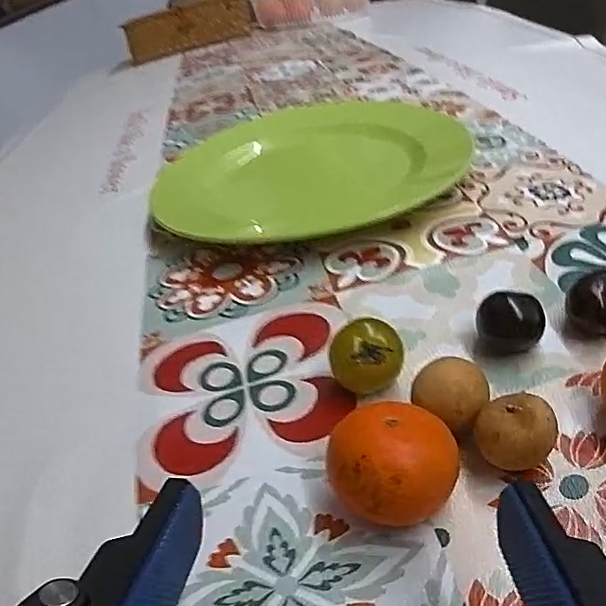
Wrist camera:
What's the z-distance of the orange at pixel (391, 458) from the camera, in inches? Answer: about 6.0 in
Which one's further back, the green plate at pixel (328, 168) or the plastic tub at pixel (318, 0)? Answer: the plastic tub
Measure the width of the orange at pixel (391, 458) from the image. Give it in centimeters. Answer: about 3.9 cm
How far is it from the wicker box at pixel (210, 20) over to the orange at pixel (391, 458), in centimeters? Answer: about 105.1 cm
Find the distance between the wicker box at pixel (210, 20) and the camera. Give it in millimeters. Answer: about 906 mm
